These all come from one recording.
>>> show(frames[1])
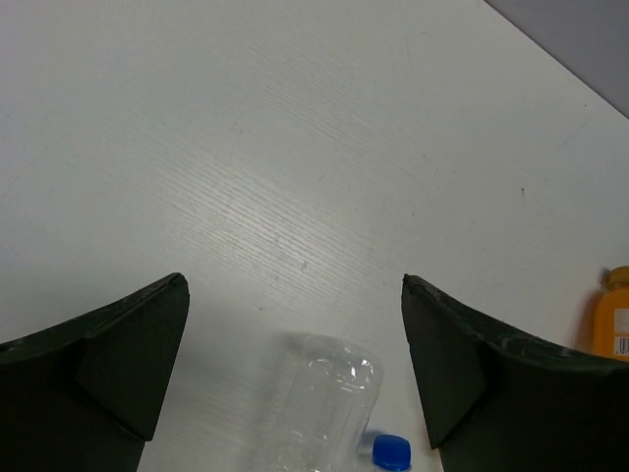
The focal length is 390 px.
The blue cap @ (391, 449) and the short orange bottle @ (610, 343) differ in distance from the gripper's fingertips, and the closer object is the blue cap.
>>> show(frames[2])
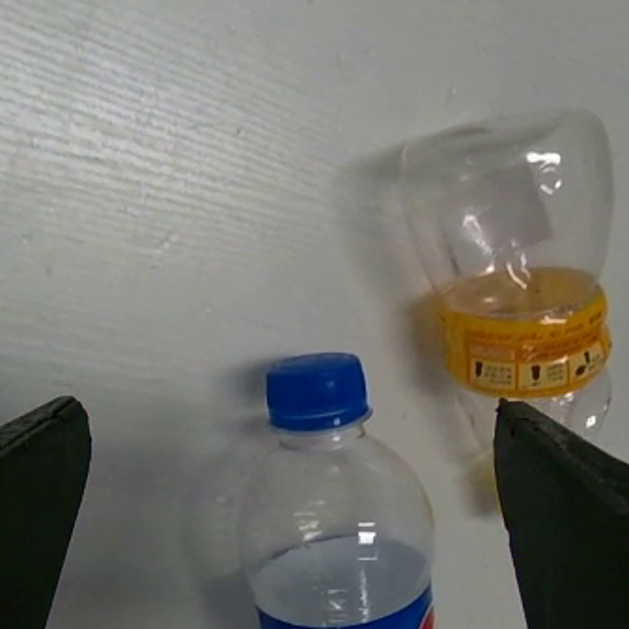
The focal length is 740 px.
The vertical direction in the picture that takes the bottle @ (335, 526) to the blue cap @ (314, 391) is up.
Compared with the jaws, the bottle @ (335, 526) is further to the right in the image.
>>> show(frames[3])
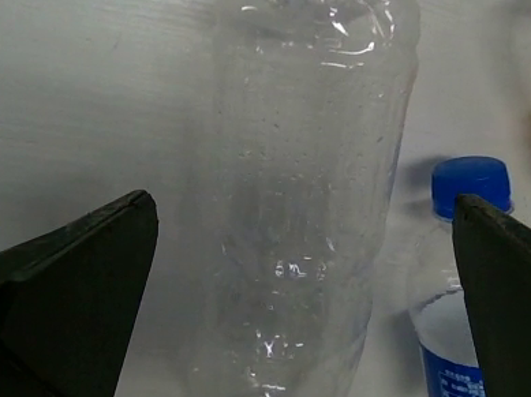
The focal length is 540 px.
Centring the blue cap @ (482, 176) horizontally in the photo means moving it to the left.
